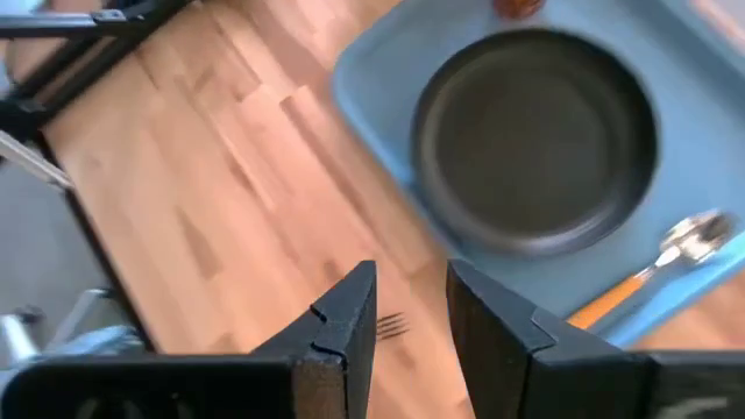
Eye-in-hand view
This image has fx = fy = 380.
Which of the two gets the larger horizontal pixel coordinate, the deeper orange handle at (x=590, y=313) or the fork at (x=391, y=324)?
a: the fork
b: the deeper orange handle
Answer: b
Which side of the image has the deeper orange handle at (x=590, y=313) in it, left or right?
a: left
b: right
Answer: b
